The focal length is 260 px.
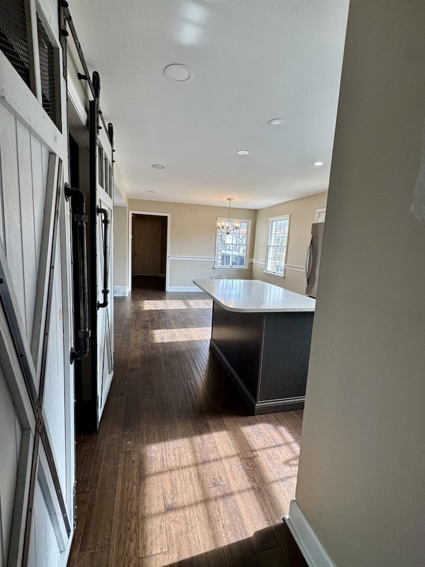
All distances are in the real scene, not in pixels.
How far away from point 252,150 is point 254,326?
2.18m

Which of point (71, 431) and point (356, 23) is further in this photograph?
point (71, 431)

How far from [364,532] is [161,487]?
1077 mm

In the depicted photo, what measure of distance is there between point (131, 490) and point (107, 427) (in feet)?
2.07

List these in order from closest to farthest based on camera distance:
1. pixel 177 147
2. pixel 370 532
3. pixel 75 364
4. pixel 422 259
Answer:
1. pixel 422 259
2. pixel 370 532
3. pixel 75 364
4. pixel 177 147

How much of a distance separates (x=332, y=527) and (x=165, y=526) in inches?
31.3

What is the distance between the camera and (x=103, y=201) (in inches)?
81.8

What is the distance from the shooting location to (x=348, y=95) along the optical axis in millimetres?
1032

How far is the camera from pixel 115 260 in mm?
6629

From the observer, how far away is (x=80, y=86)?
5.11ft

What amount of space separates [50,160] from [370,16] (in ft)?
4.05

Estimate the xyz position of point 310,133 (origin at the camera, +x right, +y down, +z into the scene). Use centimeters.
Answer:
(98, -150, 264)

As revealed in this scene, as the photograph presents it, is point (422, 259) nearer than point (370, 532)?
Yes

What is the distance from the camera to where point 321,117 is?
91.6 inches

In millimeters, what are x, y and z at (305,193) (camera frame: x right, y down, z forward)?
(1927, -1865, 5477)

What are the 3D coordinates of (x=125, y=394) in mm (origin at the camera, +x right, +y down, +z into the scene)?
(-815, 1035, 2457)

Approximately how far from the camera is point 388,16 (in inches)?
34.0

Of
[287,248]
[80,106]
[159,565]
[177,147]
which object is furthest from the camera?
[287,248]

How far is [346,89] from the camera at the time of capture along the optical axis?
3.43 ft

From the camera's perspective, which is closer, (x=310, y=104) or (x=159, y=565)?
(x=159, y=565)

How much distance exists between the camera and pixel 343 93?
41.8 inches

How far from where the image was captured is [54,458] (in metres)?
0.95

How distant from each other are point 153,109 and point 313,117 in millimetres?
1423
